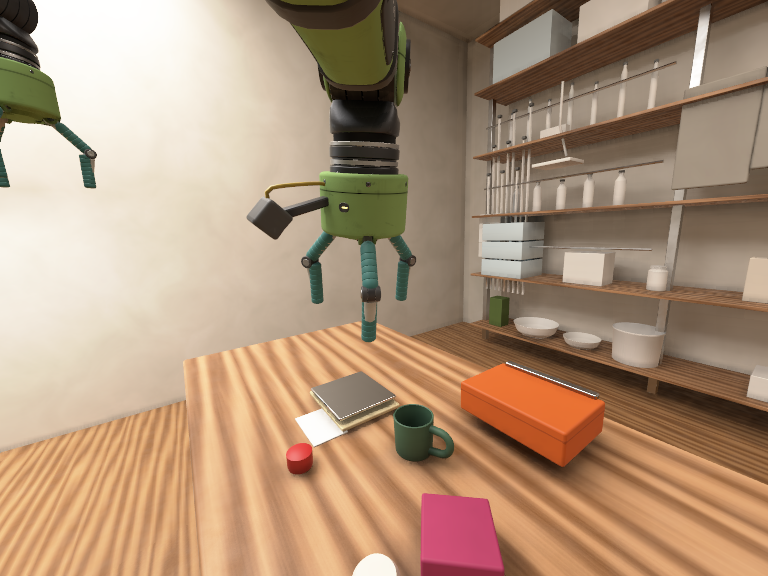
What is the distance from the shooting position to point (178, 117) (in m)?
1.871

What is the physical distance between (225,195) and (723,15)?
10.114ft

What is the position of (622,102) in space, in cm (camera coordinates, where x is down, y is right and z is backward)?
(-114.2, 146.9, -185.7)

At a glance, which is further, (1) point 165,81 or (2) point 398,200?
(1) point 165,81

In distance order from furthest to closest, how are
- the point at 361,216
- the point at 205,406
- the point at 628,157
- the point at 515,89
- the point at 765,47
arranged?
the point at 515,89
the point at 628,157
the point at 765,47
the point at 205,406
the point at 361,216

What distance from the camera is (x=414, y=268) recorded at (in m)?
3.125

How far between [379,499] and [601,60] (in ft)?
9.429

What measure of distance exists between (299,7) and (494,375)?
53.8 cm

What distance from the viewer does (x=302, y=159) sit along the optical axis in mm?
2333

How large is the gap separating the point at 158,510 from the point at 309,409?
125.4 cm

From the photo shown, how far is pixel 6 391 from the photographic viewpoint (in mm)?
1615

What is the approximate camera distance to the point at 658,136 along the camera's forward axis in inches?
76.49

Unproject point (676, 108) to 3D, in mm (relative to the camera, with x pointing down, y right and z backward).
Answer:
(-956, 1557, -1605)

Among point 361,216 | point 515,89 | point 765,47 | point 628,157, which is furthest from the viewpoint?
point 515,89

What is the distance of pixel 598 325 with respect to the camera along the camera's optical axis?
236.8cm

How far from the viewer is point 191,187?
1957mm

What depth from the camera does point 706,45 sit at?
158.2cm

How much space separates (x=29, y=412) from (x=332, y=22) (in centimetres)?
261.8

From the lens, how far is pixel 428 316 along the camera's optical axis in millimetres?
3333

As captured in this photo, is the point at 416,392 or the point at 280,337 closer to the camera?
the point at 416,392

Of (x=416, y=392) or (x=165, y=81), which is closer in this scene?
(x=416, y=392)

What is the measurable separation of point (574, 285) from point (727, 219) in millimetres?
844

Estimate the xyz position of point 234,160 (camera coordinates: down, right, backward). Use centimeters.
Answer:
(-87.7, -102.8, -207.4)
